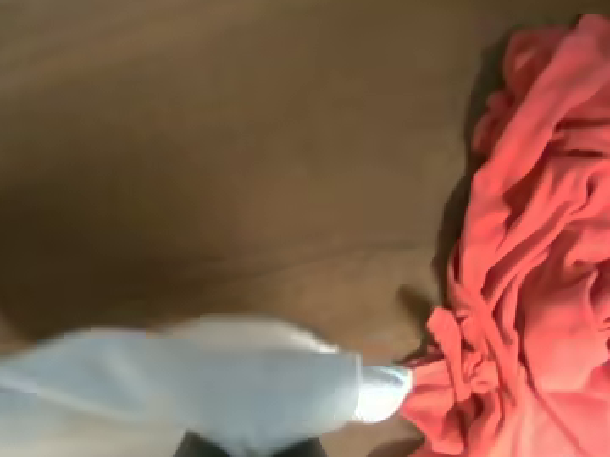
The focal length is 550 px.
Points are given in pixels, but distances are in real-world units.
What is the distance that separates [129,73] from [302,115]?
0.643 ft

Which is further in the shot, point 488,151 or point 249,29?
point 249,29

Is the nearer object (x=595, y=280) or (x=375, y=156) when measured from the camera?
(x=595, y=280)

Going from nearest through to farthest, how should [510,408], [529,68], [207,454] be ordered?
1. [207,454]
2. [510,408]
3. [529,68]

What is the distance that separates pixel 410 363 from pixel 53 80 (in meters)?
0.472

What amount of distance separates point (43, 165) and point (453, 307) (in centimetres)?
43.4

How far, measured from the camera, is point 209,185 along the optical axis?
1.769 ft

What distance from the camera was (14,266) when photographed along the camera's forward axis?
54.2cm

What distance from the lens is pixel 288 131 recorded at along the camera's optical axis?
1.776ft

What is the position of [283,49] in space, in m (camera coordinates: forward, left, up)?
(0.559, 0.022, 0.184)

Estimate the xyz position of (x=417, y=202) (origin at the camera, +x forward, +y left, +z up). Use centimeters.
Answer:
(51.7, -10.2, 2.5)

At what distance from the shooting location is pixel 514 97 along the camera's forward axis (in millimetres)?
509

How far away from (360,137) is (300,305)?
169 mm

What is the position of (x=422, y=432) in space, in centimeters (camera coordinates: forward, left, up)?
(47.8, -9.7, -17.1)

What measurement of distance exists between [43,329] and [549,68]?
1.731 ft

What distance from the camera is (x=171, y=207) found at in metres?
0.539

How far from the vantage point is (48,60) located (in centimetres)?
58.5

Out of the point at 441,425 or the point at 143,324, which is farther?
the point at 143,324

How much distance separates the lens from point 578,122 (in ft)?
1.610

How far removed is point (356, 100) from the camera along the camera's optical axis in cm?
54.1

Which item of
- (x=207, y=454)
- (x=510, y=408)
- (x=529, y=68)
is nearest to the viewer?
(x=207, y=454)

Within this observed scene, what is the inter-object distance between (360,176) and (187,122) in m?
0.185

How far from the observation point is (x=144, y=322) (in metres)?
0.519
